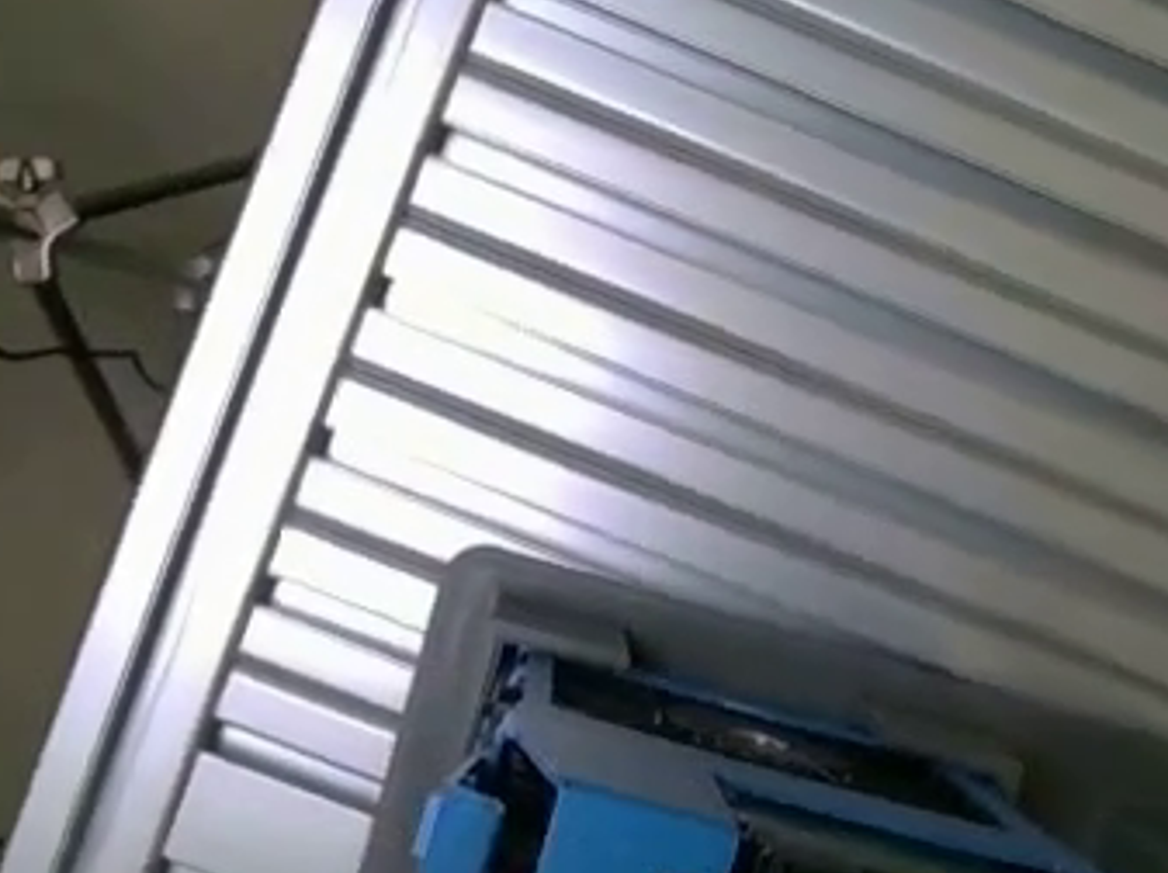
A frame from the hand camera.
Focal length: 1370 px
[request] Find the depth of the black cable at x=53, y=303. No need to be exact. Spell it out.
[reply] Eighty-five centimetres
